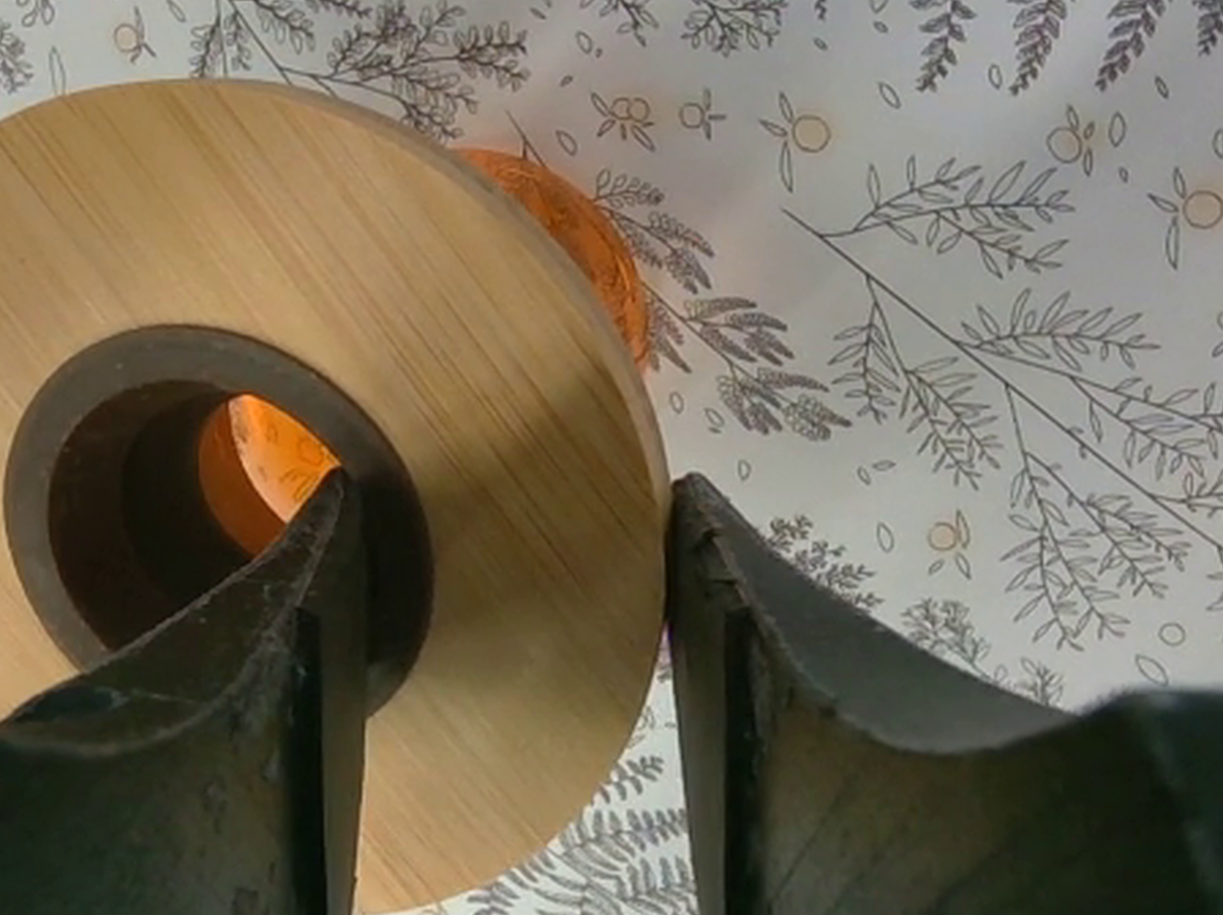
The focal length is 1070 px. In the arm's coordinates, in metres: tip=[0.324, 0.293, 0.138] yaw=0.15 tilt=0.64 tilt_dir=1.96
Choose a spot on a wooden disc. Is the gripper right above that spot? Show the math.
Wooden disc: pixel (271, 216)
Where the gripper would land: (527, 497)
Gap right in the picture ≈ -0.026 m
Gap up in the picture ≈ 0.040 m
Picture right, in the arm's axes = (cos(yaw), sin(yaw)) = (cos(0.15), sin(0.15)) = (0.989, 0.149)
Picture up, in the arm's axes = (-sin(yaw), cos(yaw)) = (-0.149, 0.989)
Move = gap right · picture right + gap up · picture up = -0.026 · (0.989, 0.149) + 0.040 · (-0.149, 0.989) = (-0.032, 0.036) m
New position = tip + move = (0.324, 0.293) + (-0.032, 0.036) = (0.292, 0.329) m
Length of the move = √((-0.032)² + 0.036²) = 0.048 m
Lined up (within 0.02 m)? 0.048 ≥ 0.02, so no
